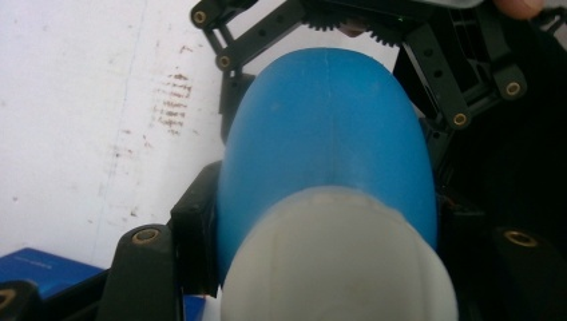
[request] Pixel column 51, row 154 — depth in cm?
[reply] 36.2 cm
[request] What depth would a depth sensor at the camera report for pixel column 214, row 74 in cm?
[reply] 34.4 cm
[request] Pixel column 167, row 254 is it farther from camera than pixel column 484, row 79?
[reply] No
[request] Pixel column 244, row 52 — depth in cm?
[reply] 13.9 cm
